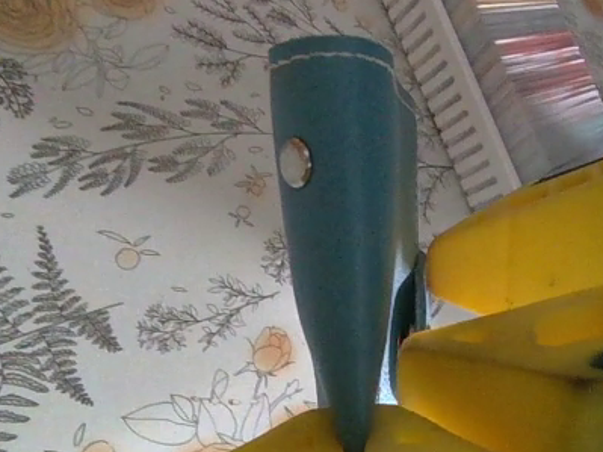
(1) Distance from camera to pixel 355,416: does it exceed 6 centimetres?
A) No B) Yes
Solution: B
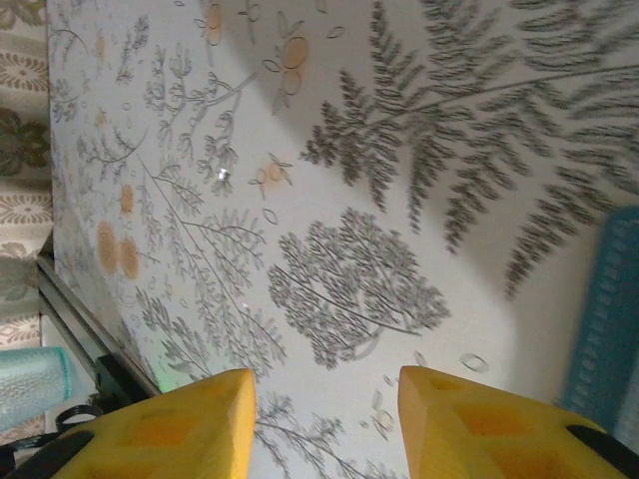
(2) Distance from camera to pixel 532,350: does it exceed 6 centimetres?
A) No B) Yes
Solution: B
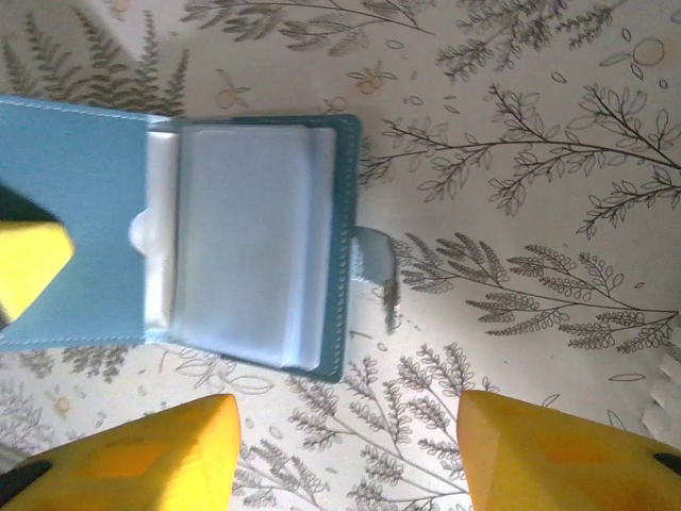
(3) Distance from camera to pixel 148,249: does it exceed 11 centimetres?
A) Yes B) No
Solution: A
